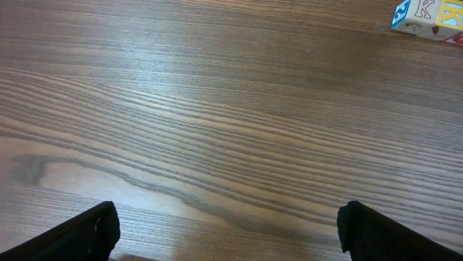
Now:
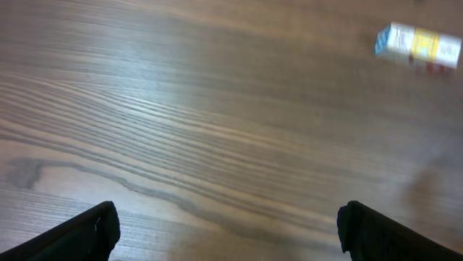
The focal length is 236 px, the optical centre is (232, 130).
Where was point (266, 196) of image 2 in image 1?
[273, 188]
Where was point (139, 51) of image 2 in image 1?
[133, 40]
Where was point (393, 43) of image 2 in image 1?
[415, 14]
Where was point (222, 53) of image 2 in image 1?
[221, 37]
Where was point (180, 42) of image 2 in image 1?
[176, 27]
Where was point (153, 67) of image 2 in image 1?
[149, 56]
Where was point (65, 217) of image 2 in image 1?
[71, 212]
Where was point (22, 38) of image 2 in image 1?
[15, 32]
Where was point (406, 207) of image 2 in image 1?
[428, 199]
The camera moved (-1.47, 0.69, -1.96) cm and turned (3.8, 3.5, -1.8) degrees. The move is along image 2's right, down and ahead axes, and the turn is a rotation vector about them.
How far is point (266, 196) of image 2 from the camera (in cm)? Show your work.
Match in image 1: (273, 188)
Lens distortion: small
Without the rotation = (273, 188) rotated by (-3.8, -3.5, 1.8) degrees = (257, 205)
Parallax in x = 257 − 266 = -9 px, too small to triangulate
Depth ≈ 31.0 cm
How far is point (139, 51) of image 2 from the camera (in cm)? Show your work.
Match in image 1: (133, 40)
Lens distortion: small
Without the rotation = (133, 40) rotated by (-3.8, -3.5, 1.8) degrees = (121, 52)
Parallax in x = 121 − 139 = -18 px
Pixels from centre = 121 − 232 = -111 px
Depth = (focal length × move right − pixels from centre × move ahead) / parallax = (236 × (-1.47) − (-111) × (-1.96)) / (-18) = (-346.92 − 217.56) / (-18) = -564.48 / (-18) = 31.4 cm
